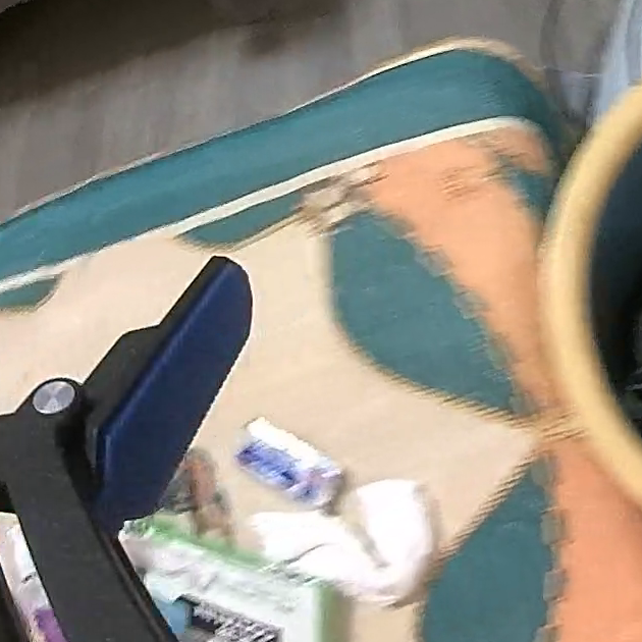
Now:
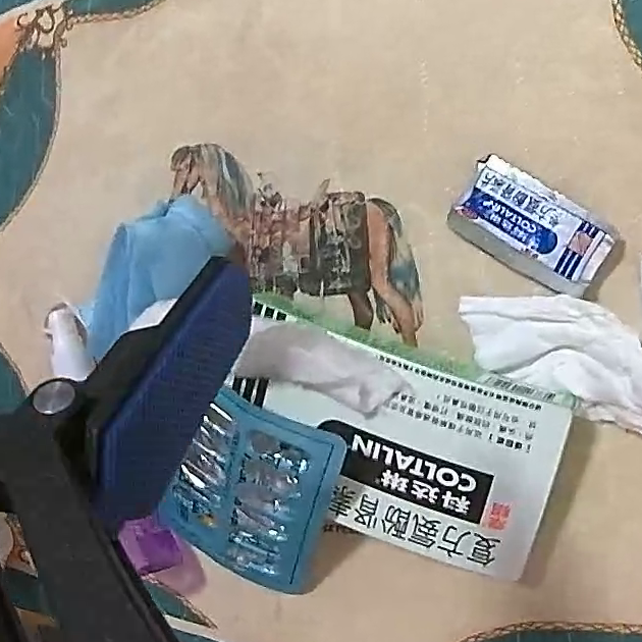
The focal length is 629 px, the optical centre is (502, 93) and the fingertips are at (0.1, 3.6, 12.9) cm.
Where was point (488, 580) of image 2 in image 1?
out of view
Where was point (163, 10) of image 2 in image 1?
[48, 308]
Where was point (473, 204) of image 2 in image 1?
[249, 452]
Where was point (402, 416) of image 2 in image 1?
[220, 592]
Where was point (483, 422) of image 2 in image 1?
[267, 596]
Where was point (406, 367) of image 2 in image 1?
[218, 560]
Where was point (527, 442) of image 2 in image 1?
[296, 609]
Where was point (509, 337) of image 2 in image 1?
[284, 540]
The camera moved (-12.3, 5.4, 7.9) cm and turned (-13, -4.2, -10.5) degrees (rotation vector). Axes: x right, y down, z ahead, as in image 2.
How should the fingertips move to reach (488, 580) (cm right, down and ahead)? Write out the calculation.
Match in image 1: out of view, so can't triangulate
Depth ≈ 17.6 cm
Right of the camera ≈ -0.5 cm
Down from the camera ≈ 17.5 cm
Offset = (right, down, depth) − fingertips = (-0.5, 17.5, 17.6) − (0.1, 3.6, 12.9) = (-0.6, 13.9, 4.7) cm
Between the fingers? no
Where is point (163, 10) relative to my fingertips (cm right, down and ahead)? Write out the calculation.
Match in image 1: (48, 308)
Lens distortion: too large to triangulate
Depth ≈ 28.1 cm
Right of the camera ≈ -17.0 cm
Down from the camera ≈ -4.2 cm
Offset = (right, down, depth) − fingertips = (-17.0, -4.2, 28.1) − (0.1, 3.6, 12.9) = (-17.1, -7.8, 15.2) cm
Between the fingers? no
